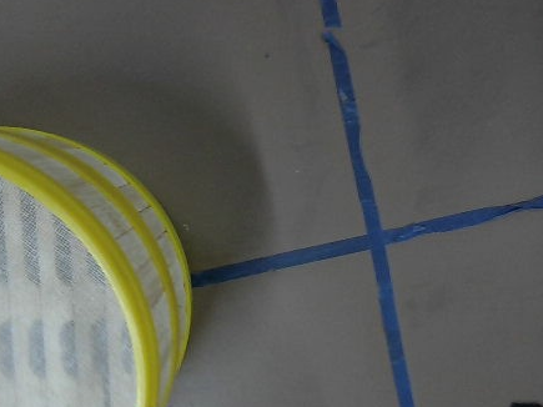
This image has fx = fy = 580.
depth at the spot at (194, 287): 374 millimetres
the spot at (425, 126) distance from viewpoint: 357 millimetres
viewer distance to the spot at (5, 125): 362 millimetres
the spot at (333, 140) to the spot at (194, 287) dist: 129 millimetres
